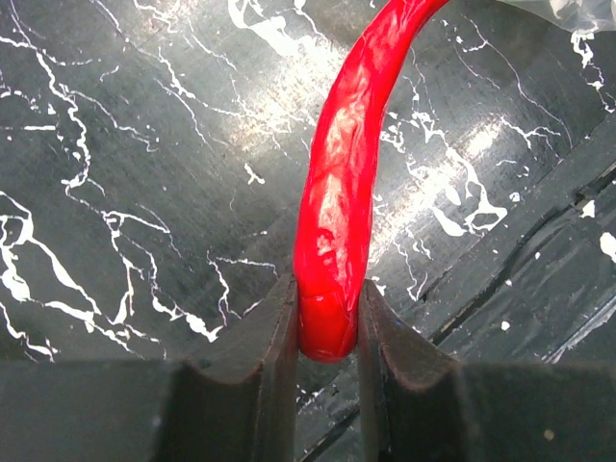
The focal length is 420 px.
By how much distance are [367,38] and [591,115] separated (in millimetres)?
211

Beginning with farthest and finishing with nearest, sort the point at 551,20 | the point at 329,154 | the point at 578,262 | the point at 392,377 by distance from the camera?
the point at 578,262, the point at 551,20, the point at 329,154, the point at 392,377

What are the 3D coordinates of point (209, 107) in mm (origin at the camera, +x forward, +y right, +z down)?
(256, -59, -75)

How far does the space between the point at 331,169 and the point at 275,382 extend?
0.068m

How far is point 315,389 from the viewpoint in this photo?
0.277m

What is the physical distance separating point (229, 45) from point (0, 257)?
190 millimetres

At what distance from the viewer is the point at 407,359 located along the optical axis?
0.075 m

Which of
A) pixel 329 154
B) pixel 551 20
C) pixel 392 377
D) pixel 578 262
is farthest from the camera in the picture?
pixel 578 262

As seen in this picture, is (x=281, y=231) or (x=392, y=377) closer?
(x=392, y=377)

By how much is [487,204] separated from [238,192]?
0.160 meters

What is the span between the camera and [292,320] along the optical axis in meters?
0.113

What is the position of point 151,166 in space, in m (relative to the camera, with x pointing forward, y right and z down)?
(0.259, -0.094, -0.039)

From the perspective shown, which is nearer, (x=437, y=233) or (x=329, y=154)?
(x=329, y=154)

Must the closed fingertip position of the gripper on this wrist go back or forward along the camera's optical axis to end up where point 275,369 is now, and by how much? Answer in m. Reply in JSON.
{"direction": "back", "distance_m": 0.064}

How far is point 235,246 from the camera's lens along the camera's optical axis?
26.5 centimetres

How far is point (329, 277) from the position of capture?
0.127 meters

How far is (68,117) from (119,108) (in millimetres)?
30

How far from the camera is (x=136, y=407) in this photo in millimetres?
35

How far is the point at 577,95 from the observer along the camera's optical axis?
0.847 ft

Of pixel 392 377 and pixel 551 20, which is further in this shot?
pixel 551 20

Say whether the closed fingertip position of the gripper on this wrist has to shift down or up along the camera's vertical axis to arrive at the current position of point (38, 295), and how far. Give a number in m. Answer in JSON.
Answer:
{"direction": "down", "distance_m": 0.021}

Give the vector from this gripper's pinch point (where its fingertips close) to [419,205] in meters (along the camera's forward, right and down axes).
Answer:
(0.115, 0.064, -0.036)

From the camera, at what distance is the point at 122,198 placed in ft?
0.856

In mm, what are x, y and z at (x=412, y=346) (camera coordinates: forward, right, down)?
(83, 21, 23)

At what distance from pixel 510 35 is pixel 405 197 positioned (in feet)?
0.399

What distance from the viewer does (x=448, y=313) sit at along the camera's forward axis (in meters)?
0.277

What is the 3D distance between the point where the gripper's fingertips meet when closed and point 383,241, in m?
0.125
